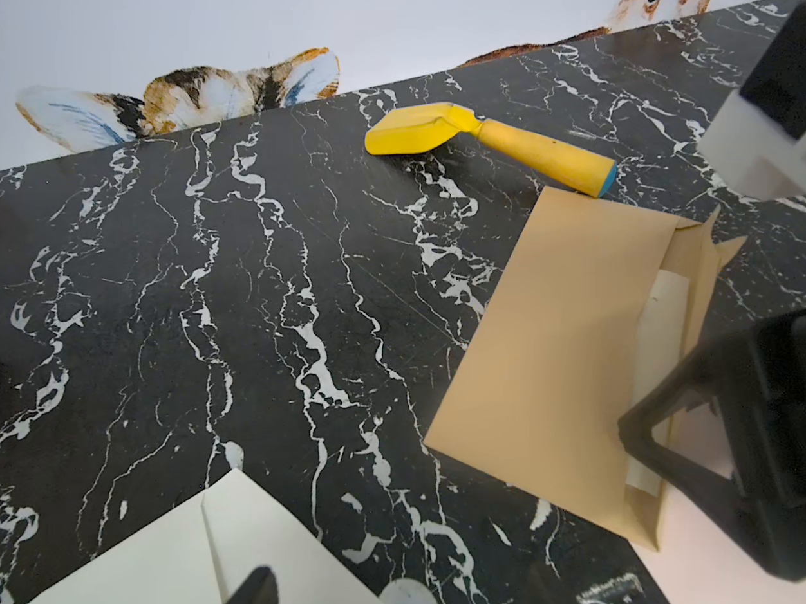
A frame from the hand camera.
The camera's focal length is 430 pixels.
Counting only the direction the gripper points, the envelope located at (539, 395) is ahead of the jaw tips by 13 cm.
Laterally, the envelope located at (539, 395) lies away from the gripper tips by 7 cm to the right.
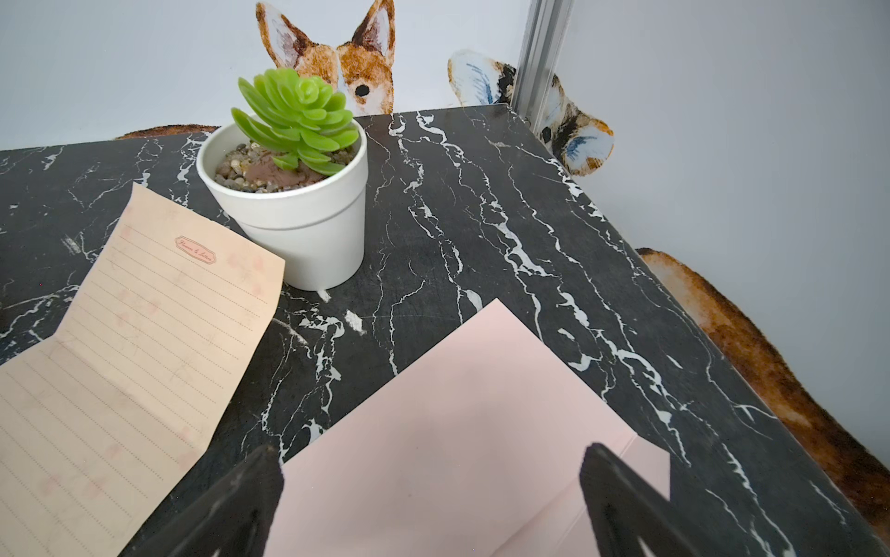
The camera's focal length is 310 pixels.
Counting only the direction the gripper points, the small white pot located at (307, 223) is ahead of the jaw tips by 10 cm.
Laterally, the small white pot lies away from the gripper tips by 7 cm to the left.
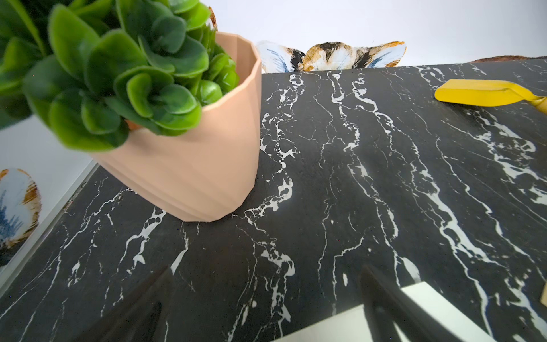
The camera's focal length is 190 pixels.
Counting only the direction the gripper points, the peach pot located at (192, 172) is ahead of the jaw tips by 4 cm.
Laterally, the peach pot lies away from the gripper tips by 5 cm to the left.
